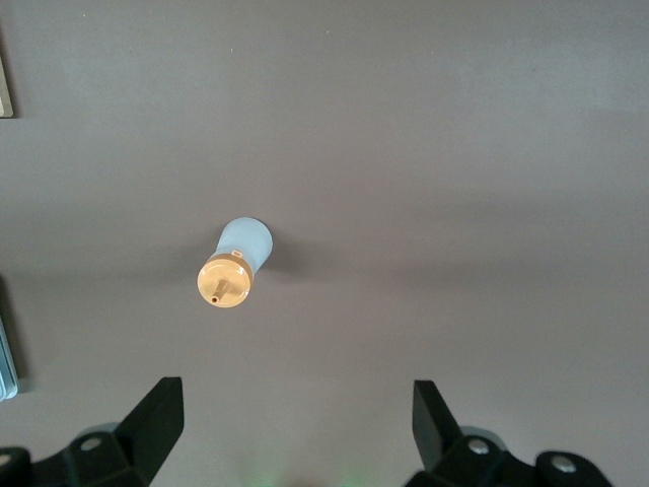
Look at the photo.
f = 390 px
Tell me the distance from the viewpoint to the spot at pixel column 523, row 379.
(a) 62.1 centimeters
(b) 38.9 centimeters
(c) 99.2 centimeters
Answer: (a) 62.1 centimeters
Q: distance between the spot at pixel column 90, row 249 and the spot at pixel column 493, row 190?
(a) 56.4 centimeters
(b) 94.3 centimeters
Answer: (a) 56.4 centimeters
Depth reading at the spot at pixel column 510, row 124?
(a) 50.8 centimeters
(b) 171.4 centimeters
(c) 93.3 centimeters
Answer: (a) 50.8 centimeters
